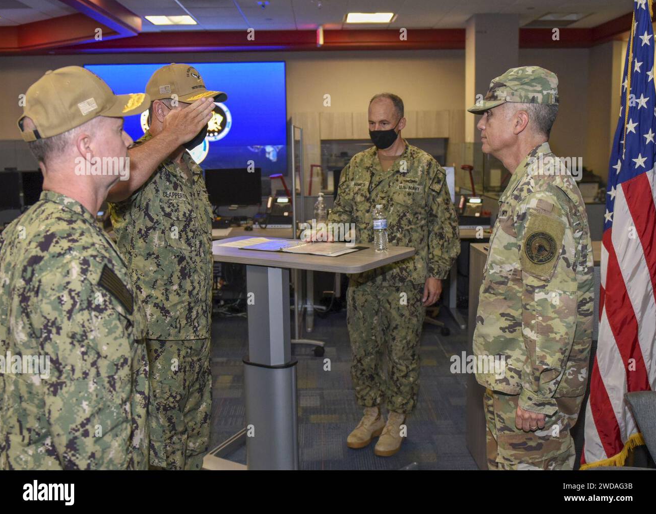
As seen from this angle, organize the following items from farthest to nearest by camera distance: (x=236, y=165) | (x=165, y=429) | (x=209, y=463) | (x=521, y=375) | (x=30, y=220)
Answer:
(x=236, y=165), (x=209, y=463), (x=165, y=429), (x=521, y=375), (x=30, y=220)

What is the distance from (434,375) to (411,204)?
1547 millimetres

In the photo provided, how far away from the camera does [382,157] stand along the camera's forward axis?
2.96 metres

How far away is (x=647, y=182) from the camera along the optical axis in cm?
227

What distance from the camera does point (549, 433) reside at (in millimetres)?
1701

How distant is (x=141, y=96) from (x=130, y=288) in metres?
0.54

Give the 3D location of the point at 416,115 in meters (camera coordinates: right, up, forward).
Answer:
(1.33, 2.11, 8.88)

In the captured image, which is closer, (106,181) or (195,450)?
(106,181)

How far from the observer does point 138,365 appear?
50.2 inches

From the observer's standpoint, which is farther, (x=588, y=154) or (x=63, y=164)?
(x=588, y=154)

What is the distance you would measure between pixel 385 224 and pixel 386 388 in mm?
1106

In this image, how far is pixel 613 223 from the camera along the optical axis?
2.32m

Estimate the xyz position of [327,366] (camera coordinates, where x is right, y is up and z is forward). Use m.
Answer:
(0.00, -0.76, 4.12)

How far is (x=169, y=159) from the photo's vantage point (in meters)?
2.04

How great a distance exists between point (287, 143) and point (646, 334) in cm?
721

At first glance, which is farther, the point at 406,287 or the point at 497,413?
the point at 406,287

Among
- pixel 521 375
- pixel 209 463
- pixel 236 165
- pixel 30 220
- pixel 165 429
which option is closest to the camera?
pixel 30 220

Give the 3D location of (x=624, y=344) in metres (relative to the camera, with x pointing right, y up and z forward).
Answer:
(1.12, -0.33, 2.24)

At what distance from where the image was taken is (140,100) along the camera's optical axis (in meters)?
1.43

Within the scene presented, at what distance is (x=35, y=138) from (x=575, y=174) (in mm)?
1872

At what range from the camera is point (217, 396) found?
3.65 metres

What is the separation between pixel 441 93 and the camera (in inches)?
361

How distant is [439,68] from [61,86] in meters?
8.67
